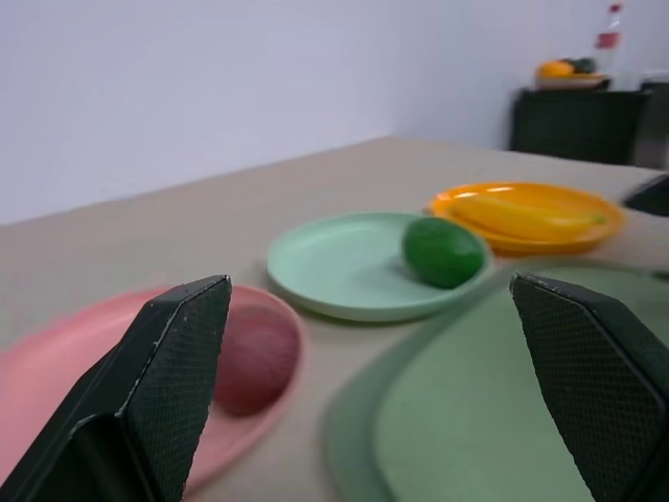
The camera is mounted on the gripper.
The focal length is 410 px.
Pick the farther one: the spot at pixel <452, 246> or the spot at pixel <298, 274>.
spot at pixel <298, 274>
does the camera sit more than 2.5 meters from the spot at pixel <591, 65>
nope
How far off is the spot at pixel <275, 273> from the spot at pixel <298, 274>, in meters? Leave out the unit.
0.029
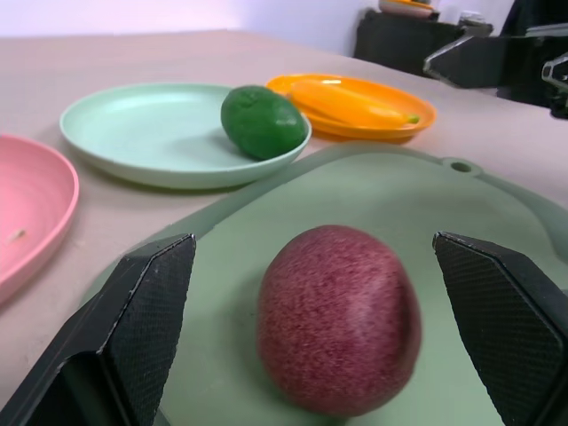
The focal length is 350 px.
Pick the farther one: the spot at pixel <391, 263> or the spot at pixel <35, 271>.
spot at pixel <35, 271>
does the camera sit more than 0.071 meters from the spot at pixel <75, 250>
yep
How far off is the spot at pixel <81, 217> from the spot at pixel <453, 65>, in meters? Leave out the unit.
0.227
